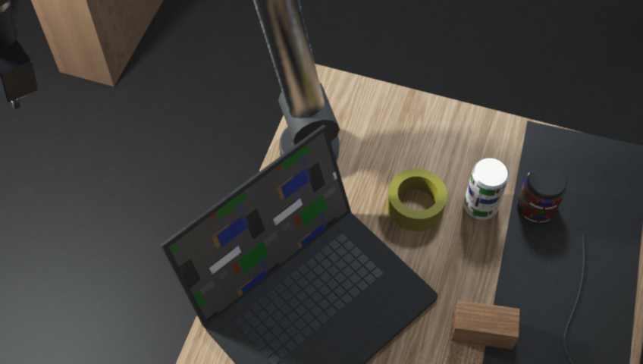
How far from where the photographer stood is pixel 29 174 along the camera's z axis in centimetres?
244.0

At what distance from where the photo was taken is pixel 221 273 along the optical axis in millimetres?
1502

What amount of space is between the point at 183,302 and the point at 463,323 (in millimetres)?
958

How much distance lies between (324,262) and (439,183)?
0.877 ft

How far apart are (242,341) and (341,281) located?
20.9 cm

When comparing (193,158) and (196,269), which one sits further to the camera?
(193,158)

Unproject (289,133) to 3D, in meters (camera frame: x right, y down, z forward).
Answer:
(-0.064, -0.095, 1.727)

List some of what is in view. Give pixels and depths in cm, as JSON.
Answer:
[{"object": "jar", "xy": [542, 192], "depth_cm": 158.2}, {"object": "block", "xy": [485, 324], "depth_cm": 149.0}]

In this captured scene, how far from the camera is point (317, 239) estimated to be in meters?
1.629

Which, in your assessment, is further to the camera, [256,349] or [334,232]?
[334,232]

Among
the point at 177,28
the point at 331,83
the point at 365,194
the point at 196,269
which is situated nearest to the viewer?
the point at 196,269

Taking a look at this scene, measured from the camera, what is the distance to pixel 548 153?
1.745m

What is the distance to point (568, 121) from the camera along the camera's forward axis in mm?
2542

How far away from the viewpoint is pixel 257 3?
1329 millimetres

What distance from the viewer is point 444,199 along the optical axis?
163.2 centimetres

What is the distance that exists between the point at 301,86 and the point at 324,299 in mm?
382

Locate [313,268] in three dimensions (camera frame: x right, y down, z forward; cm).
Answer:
(-1.5, 15.7, 159.7)

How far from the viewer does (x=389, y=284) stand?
1.580m
